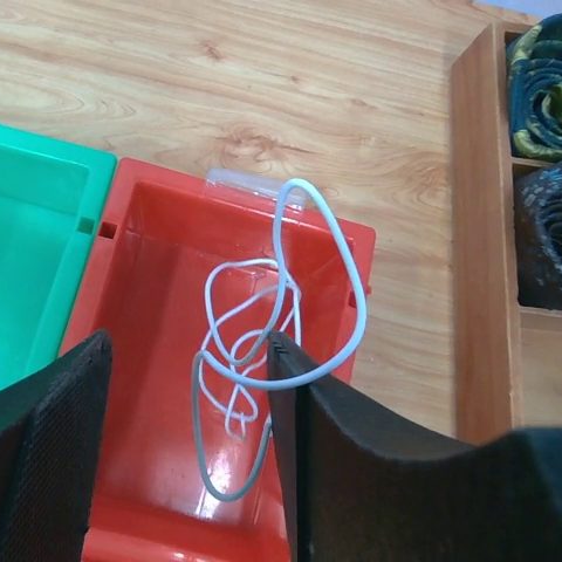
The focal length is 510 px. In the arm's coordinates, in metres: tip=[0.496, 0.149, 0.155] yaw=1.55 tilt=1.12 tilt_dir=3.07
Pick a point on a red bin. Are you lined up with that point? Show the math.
Red bin: at (151, 386)
Where the gripper would land if lowered straight down: (176, 374)
Gap right in the image ~ -0.014 m
Gap up in the image ~ -0.006 m
Image right, in the arm's axes = (cos(yaw), sin(yaw)) = (cos(1.55), sin(1.55)) = (0.021, 1.000)
Image up, in the arm's axes = (-sin(yaw), cos(yaw)) = (-1.000, 0.021)
Move = gap right * image right + gap up * image up = -0.014 * (0.021, 1.000) + (-0.006) * (-1.000, 0.021) = (0.006, -0.014) m
Target = tip + move = (0.496, 0.149) + (0.006, -0.014) = (0.502, 0.135) m
Distance to move = sqrt(0.006**2 + (-0.014)**2) = 0.015 m
Lined up (within 0.02 m)? 0.015 < 0.02, so yes
